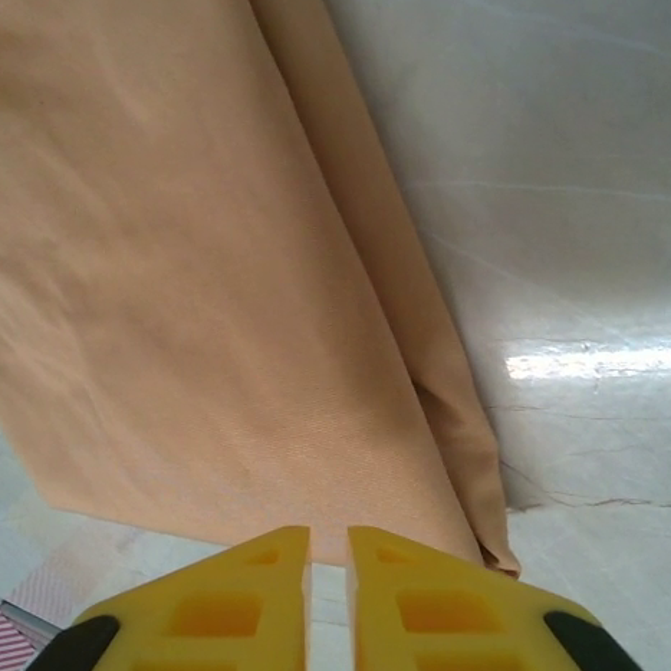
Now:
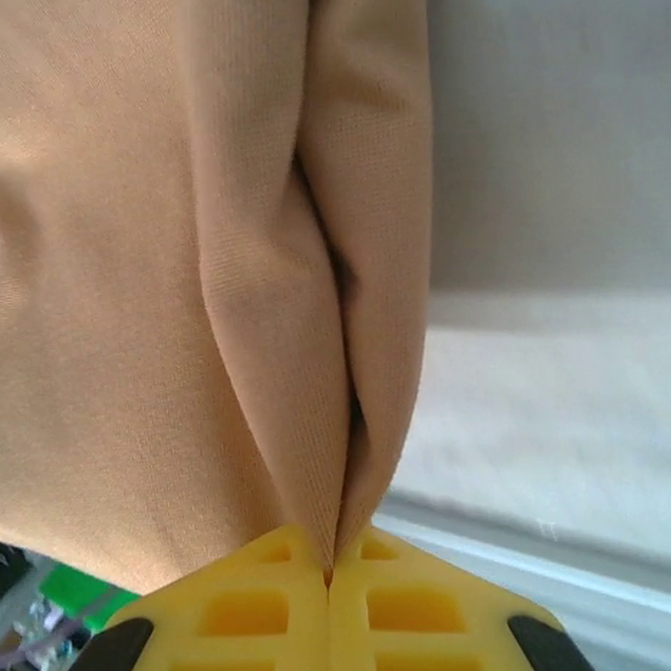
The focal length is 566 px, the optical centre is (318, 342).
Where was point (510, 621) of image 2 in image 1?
on the gripper
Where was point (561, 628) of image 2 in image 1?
on the gripper
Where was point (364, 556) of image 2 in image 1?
on the gripper
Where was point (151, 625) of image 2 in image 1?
on the gripper
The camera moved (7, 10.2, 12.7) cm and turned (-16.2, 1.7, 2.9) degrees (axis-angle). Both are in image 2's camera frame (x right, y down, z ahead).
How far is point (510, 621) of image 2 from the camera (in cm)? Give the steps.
Same point in image 1: it moves with the camera, so can't triangulate
Estimated depth ≈ 6.1 cm
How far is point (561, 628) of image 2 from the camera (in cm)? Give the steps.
Same point in image 1: it moves with the camera, so can't triangulate
Estimated depth ≈ 6.0 cm
